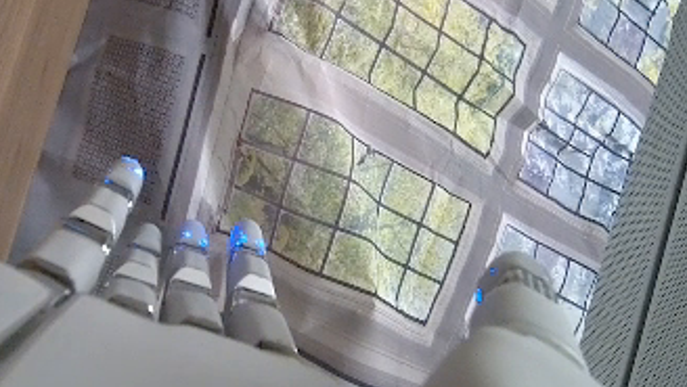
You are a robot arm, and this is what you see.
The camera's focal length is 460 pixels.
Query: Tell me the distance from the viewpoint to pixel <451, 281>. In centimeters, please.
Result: 66.6cm from the camera.
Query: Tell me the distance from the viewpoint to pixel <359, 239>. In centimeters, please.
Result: 55.1cm from the camera.
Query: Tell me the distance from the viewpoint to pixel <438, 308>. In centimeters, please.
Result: 65.9cm from the camera.
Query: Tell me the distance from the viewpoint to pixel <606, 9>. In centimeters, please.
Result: 77.9cm from the camera.
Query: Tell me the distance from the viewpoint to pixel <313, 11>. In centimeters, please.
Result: 54.9cm from the camera.
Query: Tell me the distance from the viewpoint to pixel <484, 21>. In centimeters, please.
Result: 67.3cm from the camera.
